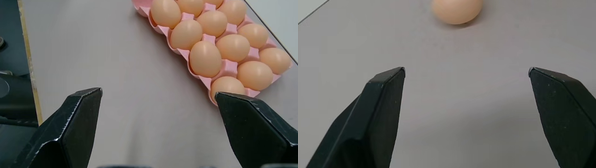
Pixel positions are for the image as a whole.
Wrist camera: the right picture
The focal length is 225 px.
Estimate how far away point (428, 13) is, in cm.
23.7
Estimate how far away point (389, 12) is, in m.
0.255
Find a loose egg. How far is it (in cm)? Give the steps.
Pixel: (458, 2)
Opposite edges: (431, 3), (482, 3)
Span in pixels = 482 − 431 = 51 px
Physical span ≈ 4.7 cm
Distance from the camera = focal length × physical span / span in pixels = 225 × 4.7 / 51 = 20.7 cm
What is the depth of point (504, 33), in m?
0.205
